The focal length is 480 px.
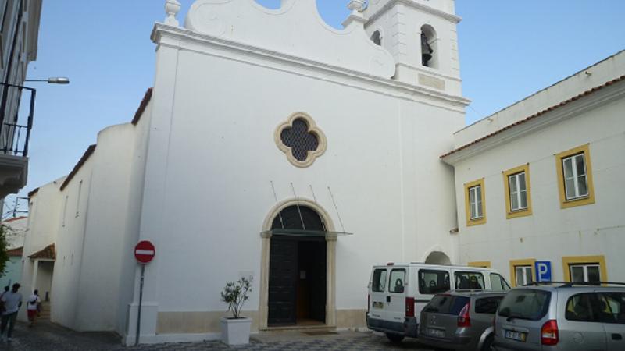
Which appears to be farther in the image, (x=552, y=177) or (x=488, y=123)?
(x=488, y=123)

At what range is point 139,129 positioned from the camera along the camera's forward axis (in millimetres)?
15211

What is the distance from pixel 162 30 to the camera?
12852 mm

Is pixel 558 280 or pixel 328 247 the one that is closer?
pixel 558 280

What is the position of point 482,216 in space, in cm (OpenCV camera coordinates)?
(525, 127, 1485)

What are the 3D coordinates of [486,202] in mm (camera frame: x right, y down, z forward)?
(5287, 820, 14625)

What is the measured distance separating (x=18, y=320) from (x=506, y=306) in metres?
23.4

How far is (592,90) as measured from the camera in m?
11.1

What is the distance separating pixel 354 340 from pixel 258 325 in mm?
2551

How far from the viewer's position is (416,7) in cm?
1786

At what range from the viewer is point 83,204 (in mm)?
17219

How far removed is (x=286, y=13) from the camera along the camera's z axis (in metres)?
15.0

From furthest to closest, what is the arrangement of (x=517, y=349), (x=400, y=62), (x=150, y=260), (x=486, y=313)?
(x=400, y=62) → (x=150, y=260) → (x=486, y=313) → (x=517, y=349)

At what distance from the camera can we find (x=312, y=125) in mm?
14688

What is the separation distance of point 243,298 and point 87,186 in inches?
323

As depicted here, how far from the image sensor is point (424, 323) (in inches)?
386

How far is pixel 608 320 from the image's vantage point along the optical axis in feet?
22.7

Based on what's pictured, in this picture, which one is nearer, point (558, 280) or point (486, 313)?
point (486, 313)

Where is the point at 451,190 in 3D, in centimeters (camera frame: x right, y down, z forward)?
(487, 53, 1680)

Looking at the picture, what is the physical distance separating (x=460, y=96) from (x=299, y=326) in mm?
10227

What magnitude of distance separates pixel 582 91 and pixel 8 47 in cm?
1285

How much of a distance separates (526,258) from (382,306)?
447 cm

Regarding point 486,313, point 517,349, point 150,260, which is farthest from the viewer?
point 150,260
